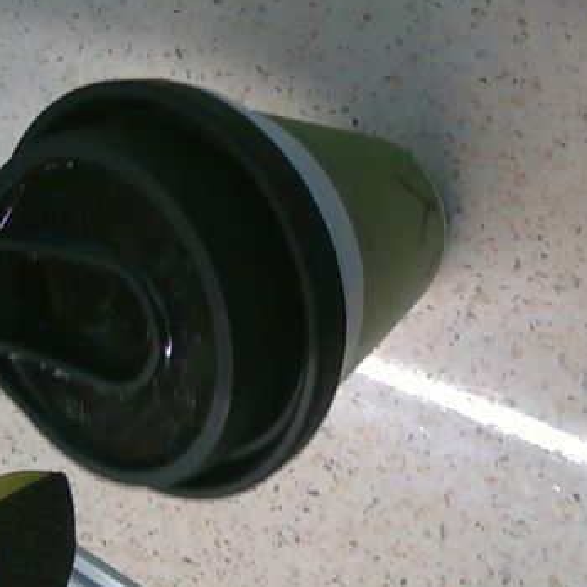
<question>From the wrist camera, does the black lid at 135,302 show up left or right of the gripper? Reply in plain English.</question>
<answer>I'd say left.</answer>
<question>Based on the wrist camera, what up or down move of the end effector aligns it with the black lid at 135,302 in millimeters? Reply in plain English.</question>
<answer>That's 11 mm up, gripper frame.</answer>
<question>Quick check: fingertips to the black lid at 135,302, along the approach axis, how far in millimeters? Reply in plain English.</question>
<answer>Still 37 mm.</answer>
